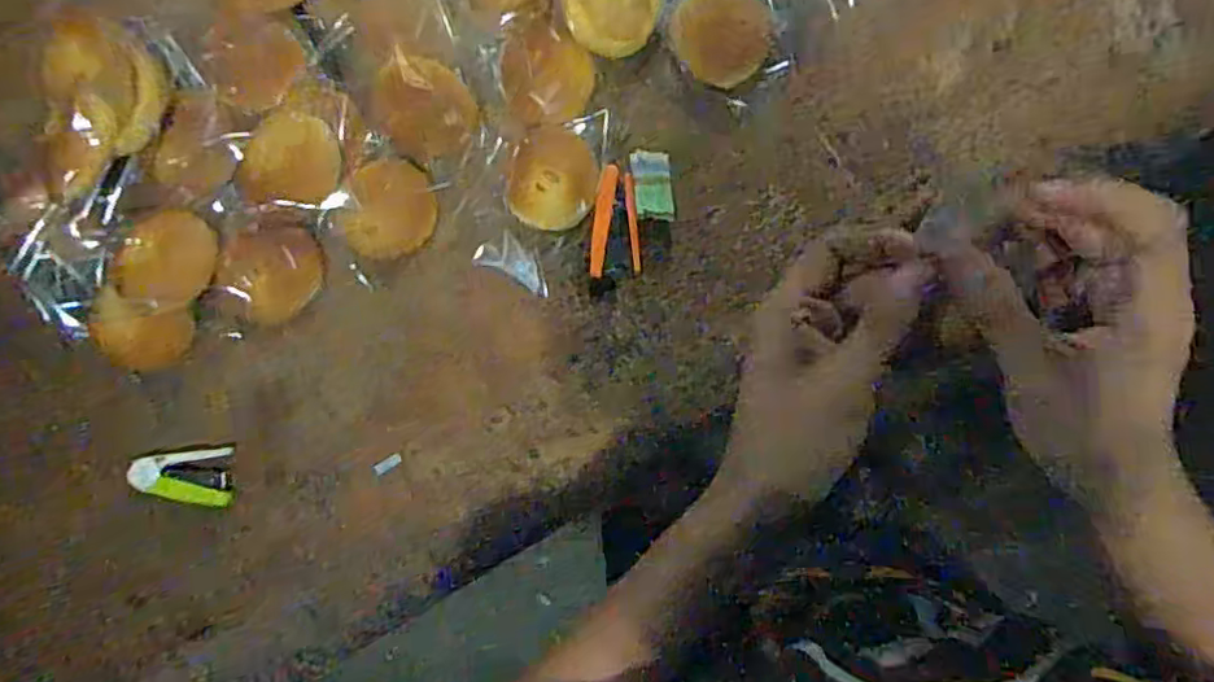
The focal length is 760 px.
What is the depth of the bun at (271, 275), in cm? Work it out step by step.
Endpoints: (217, 273), (326, 273)
Actual size ≈ 9.9 cm
Size in the image = 326 - 217 = 109 px
Depth = focal length · actual size / size in the image = 760 · 9.9 / 109 = 69.0 cm
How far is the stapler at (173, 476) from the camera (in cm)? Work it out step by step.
Endpoints: (125, 476), (232, 476)
Actual size ≈ 9.5 cm
Size in the image = 232 - 125 = 107 px
Depth = focal length · actual size / size in the image = 760 · 9.5 / 107 = 67.5 cm
